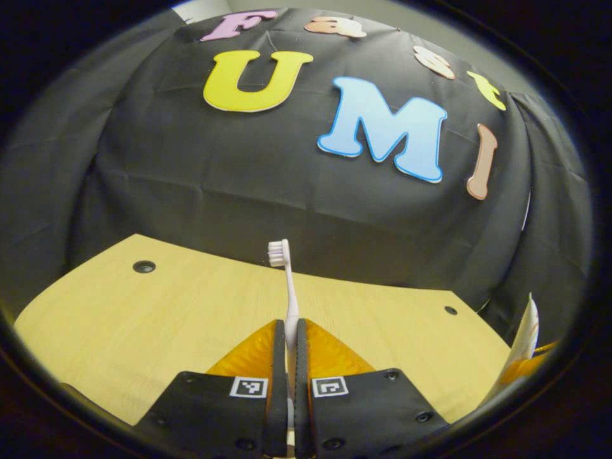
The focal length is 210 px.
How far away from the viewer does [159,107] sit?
0.404 m

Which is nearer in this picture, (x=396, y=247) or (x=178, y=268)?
(x=178, y=268)

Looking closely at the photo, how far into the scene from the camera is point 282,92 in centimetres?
44.3

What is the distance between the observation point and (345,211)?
0.550 m

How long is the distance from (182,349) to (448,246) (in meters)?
0.743

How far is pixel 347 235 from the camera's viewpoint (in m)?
0.568

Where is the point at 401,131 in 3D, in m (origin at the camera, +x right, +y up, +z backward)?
(0.291, 0.329, -0.490)

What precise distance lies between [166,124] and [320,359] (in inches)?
27.50

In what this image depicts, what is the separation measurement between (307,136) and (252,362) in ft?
1.782

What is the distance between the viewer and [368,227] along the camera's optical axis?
0.569 metres

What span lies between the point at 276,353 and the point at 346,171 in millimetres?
518

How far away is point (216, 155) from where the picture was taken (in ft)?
1.573

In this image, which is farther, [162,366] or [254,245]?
[254,245]

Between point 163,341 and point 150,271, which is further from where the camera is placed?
point 150,271

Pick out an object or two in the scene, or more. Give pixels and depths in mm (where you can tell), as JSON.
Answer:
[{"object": "white toothbrush", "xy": [292, 310], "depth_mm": 133}, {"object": "toothpaste tube", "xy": [523, 327]}]

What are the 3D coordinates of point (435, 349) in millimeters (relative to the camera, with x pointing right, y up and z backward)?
(295, -289, -304)

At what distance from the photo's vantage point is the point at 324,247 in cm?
57.0

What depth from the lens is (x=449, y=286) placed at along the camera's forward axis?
0.547m
